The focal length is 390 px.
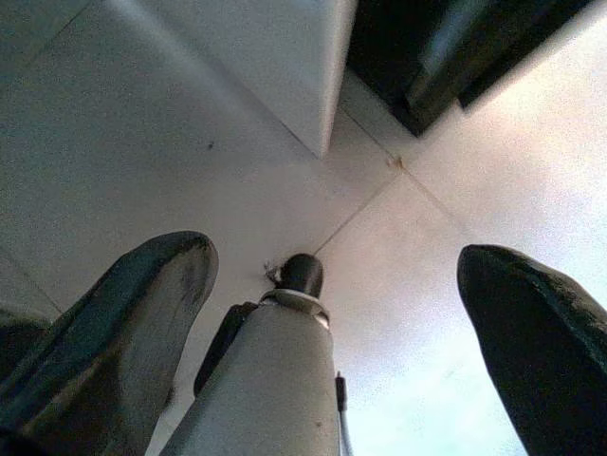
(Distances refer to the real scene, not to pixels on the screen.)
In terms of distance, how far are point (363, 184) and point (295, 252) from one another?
157 mm

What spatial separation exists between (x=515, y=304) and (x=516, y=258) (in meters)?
0.010

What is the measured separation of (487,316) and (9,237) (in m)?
0.769

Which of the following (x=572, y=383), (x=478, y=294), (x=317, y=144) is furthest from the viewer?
(x=317, y=144)

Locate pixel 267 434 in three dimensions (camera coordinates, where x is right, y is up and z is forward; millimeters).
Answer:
(-13, -77, 140)

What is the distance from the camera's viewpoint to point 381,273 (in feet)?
2.039

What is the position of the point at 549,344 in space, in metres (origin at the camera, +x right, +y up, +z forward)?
(0.045, -0.022, 0.069)

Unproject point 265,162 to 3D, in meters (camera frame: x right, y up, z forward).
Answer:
(-0.062, 0.101, 0.624)

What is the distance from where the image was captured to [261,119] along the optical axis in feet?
2.025

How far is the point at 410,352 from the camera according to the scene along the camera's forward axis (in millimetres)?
621

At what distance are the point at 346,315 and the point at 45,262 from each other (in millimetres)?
513

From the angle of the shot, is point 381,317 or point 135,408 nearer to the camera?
point 135,408

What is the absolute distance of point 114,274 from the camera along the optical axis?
71 millimetres

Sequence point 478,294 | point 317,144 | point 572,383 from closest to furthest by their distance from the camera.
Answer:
point 572,383, point 478,294, point 317,144

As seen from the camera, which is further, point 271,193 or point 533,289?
point 271,193

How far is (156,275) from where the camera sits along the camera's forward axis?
73 millimetres

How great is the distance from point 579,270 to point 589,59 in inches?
13.17

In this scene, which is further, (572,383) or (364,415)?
(364,415)

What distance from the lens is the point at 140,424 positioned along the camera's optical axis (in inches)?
2.77

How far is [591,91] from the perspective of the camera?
604 millimetres

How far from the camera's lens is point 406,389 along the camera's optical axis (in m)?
0.623

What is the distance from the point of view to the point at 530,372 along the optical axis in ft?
0.244

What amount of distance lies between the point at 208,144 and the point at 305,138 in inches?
6.86
